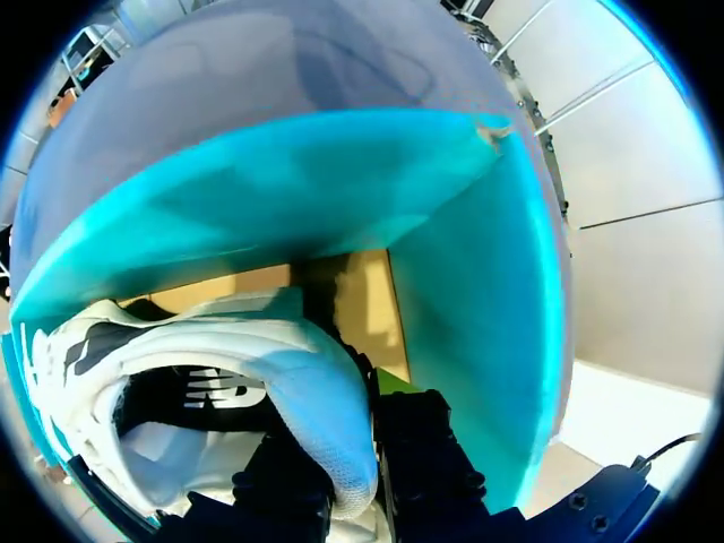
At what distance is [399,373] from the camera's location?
0.579 ft

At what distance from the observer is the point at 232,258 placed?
0.113 meters

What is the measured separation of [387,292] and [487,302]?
0.359 ft

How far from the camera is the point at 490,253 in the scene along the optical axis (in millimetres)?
62

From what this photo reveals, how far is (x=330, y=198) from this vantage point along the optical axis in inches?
2.71

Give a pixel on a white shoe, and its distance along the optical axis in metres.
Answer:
(225, 351), 0.073 metres

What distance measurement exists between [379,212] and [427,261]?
3.7 cm

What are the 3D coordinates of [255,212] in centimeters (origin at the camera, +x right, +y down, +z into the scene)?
(-3.2, -2.0, 6.5)

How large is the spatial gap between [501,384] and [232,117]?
0.273 metres

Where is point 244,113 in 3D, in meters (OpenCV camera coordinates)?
(-0.109, -0.155, 0.168)

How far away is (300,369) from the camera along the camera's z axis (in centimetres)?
7.1

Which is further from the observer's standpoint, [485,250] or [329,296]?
[329,296]

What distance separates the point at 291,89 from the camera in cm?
17.4

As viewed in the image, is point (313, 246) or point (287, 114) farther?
point (287, 114)

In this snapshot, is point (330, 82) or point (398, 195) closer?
point (398, 195)

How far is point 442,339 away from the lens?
0.109 metres

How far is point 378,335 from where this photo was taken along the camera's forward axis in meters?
0.175

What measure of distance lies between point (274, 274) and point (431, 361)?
0.122m
